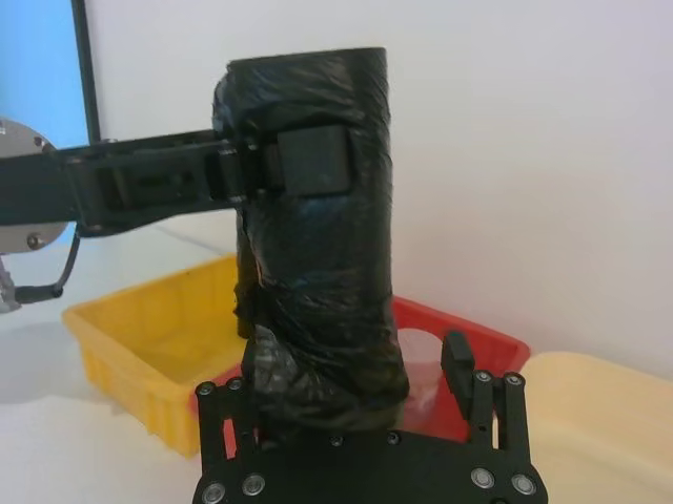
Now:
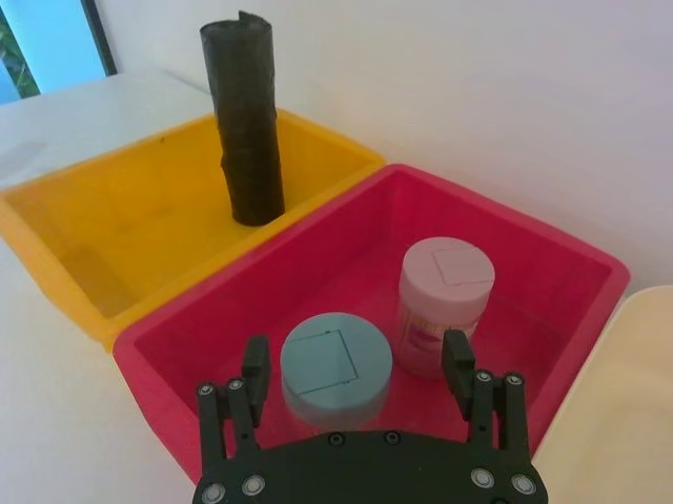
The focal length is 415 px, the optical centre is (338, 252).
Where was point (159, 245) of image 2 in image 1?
[179, 354]
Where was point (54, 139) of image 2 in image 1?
[71, 276]
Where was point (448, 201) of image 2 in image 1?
[406, 312]
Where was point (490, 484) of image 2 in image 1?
on the gripper
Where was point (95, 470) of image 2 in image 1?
out of view
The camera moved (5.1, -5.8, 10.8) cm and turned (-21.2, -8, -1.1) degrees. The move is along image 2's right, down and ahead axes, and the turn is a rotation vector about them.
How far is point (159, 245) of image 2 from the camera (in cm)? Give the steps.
In image 1: (179, 354)
Lens distortion: small
Without the rotation = (179, 354) rotated by (21.2, 8, 1.1) degrees = (245, 195)
Shift in x = 245 - 159 = 86 px
Pixels from centre = 245 - 338 = -93 px
Depth = (focal length * move right - pixels from centre * move ahead) / shift = (415 * 5.1 - (-93) * 10.8) / 86 = (2116.5 - (-1004.4)) / 86 = 3120.9 / 86 = 36.3 cm
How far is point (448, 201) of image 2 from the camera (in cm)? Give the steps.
In image 1: (406, 312)
Lens distortion: small
Without the rotation = (406, 312) rotated by (21.2, 8, 1.1) degrees = (470, 158)
Shift in y = 158 - 201 = -43 px
Pixels from centre = 158 - 252 = -94 px
Depth = (focal length * move down - pixels from centre * move ahead) / shift = (415 * (-5.8) - (-94) * 10.8) / (-43) = (-2407 - (-1015.2)) / (-43) = -1391.8 / (-43) = 32.4 cm
